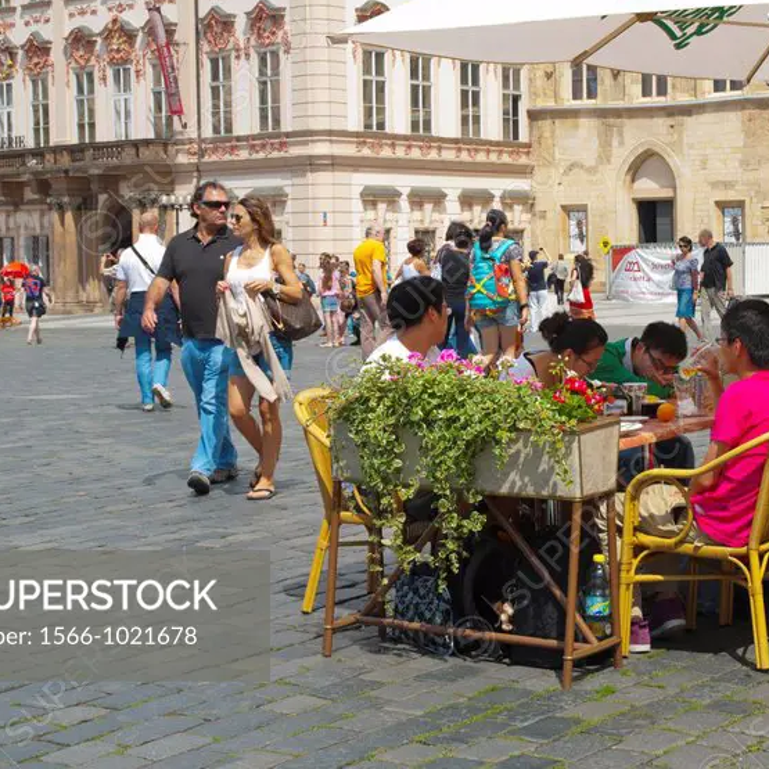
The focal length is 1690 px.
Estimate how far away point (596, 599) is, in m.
5.762
